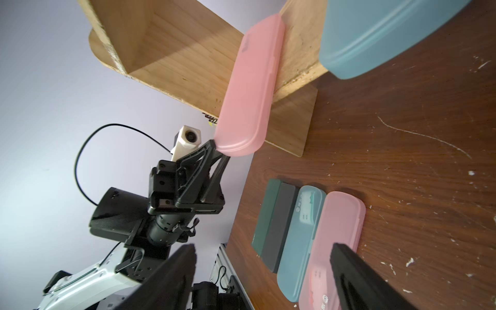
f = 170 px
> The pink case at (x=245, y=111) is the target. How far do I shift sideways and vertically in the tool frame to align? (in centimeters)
left 1.5 centimeters; up 3.9 centimeters
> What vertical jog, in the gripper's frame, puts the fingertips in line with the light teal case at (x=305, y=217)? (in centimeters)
down 19.5 centimeters
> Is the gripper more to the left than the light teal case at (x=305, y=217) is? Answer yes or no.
yes
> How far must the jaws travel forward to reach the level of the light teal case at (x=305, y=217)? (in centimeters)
22.3 centimeters
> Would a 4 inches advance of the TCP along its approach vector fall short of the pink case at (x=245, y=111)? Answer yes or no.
yes
